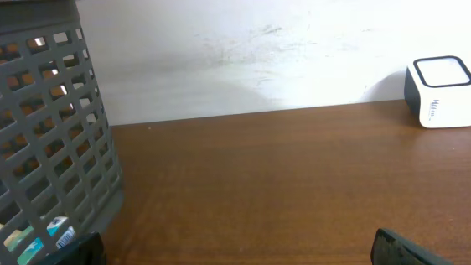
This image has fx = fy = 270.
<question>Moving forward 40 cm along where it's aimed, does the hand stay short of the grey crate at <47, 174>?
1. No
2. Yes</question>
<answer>1</answer>
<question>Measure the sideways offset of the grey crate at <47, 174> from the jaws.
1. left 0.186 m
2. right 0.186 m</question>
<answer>1</answer>
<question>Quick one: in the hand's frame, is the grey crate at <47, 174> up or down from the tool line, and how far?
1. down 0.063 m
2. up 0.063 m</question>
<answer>1</answer>
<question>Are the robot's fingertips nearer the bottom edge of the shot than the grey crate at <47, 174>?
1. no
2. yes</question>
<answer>2</answer>
